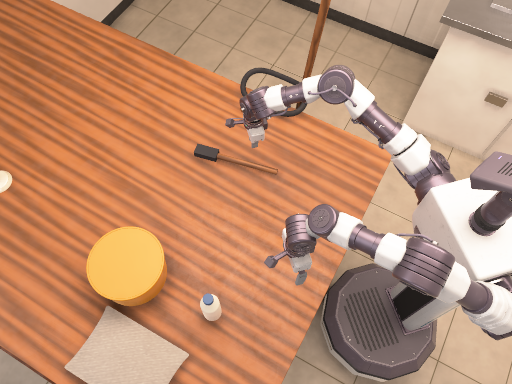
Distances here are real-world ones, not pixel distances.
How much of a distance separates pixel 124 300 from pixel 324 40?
2.544 m

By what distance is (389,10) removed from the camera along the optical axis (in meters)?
3.067

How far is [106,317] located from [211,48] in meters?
2.286

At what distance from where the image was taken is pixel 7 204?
1653 mm

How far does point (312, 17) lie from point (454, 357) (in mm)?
2485

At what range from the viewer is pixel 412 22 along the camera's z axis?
305.2 cm

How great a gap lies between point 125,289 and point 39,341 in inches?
13.50

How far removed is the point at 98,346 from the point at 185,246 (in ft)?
1.379

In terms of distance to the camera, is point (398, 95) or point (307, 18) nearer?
point (398, 95)

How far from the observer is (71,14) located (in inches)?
82.85

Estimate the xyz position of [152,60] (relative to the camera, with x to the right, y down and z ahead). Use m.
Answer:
(-0.456, -0.580, 1.979)

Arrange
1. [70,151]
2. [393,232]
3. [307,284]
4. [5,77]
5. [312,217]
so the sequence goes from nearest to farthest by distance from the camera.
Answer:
[312,217]
[307,284]
[70,151]
[5,77]
[393,232]

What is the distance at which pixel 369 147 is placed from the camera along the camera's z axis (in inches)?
70.14

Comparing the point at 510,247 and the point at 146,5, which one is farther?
the point at 146,5

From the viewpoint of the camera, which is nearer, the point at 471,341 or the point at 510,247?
the point at 510,247

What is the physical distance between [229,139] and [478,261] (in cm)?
103.3

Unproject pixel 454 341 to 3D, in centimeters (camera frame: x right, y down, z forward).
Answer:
(102.3, 77.0, 231.3)

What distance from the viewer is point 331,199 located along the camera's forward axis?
1.675 metres

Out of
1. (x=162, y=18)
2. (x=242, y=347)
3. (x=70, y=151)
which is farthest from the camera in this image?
(x=162, y=18)

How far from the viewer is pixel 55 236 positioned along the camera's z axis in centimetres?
159.8

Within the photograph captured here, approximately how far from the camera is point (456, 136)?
9.077 ft

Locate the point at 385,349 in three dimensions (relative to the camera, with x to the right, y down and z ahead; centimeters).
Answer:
(59.2, 72.0, 205.2)

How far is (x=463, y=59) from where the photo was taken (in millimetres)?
2312
